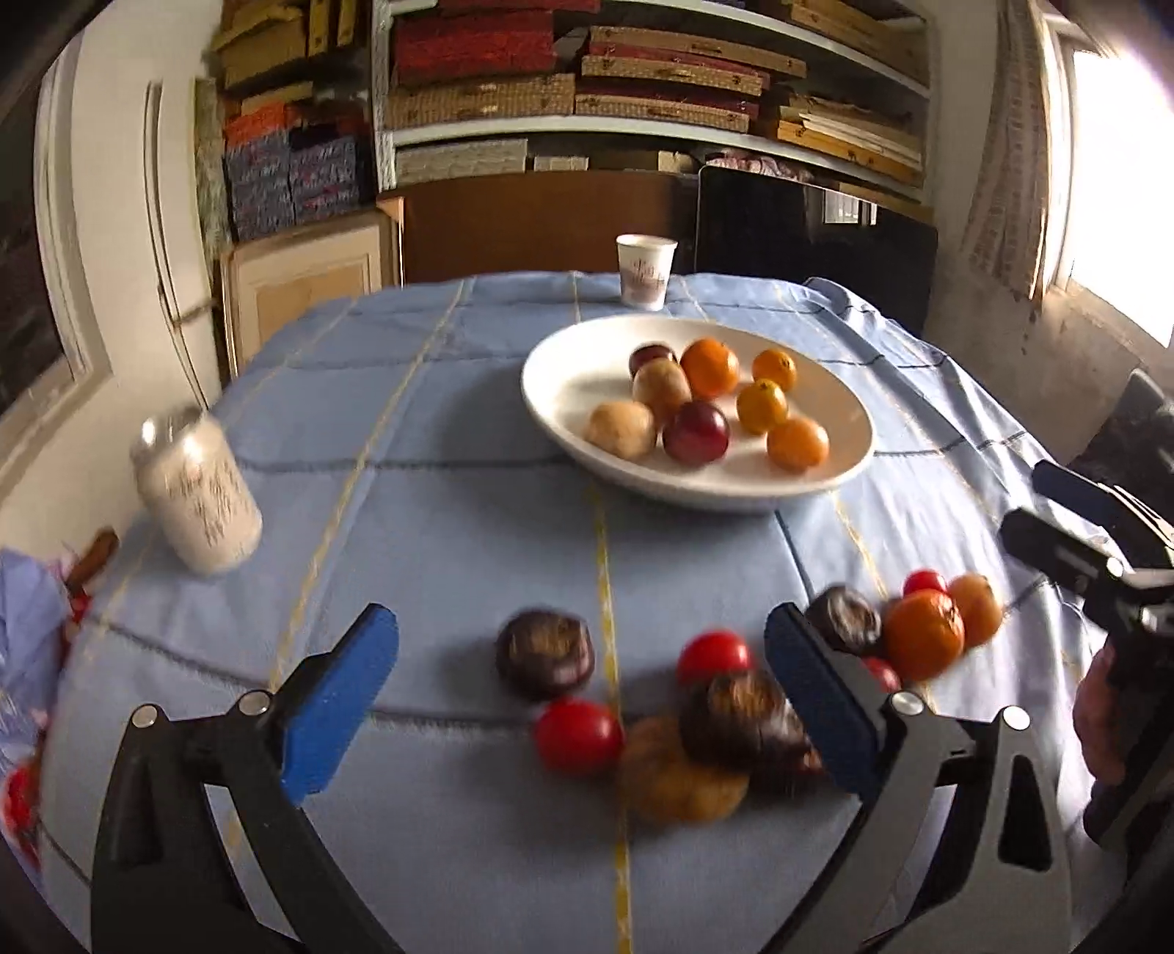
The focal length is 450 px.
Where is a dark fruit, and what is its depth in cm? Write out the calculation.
Position in the image: (545, 654)
Opposite edges: (495, 660), (593, 648)
Apparent span = sqrt((593 - 495)**2 + (660 - 648)**2) = 99 px
Physical span ~ 4.0 cm
Depth = focal length * physical span / apparent span = 450 * 4.0 / 99 = 18.2 cm
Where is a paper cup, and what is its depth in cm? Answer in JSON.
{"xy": [646, 272], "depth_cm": 48.8}
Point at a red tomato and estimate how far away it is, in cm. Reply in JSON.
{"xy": [578, 736], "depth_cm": 13.8}
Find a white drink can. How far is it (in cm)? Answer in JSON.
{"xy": [199, 492], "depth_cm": 17.5}
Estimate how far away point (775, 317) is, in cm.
53.5
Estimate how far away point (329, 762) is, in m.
0.067
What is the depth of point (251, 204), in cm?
99.4
